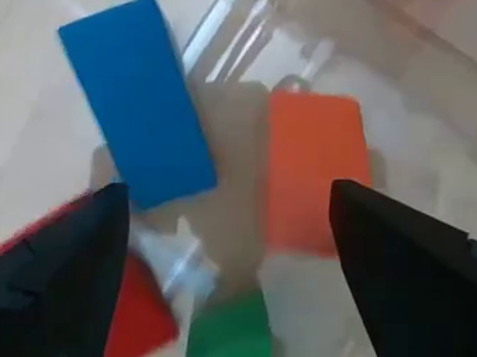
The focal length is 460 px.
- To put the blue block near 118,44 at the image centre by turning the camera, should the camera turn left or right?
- left
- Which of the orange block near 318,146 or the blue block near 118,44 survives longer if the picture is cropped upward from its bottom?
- the blue block
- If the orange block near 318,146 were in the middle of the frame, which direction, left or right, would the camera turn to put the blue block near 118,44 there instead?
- left
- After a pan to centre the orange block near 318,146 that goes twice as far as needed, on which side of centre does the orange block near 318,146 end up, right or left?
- left
